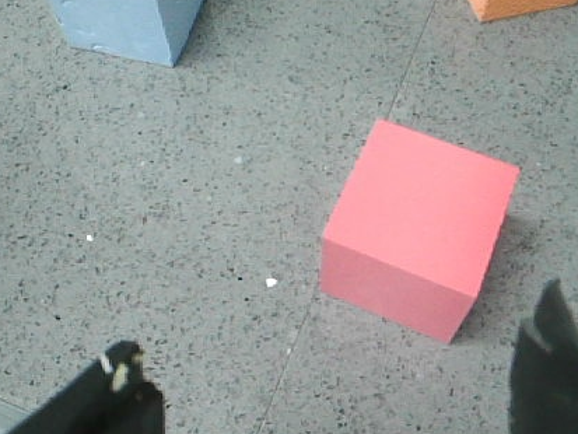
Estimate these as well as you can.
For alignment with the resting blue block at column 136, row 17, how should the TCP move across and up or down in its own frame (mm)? 95mm left, 34mm up
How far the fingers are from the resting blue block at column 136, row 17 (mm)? 273mm
